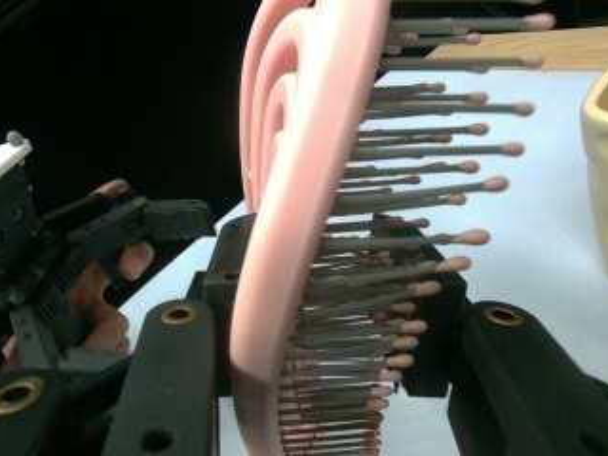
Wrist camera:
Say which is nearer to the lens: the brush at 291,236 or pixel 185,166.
brush at 291,236

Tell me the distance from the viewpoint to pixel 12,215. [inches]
7

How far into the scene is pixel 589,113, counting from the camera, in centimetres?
17

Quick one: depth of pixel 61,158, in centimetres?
92

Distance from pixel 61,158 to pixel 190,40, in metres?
0.42

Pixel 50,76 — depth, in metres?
0.85

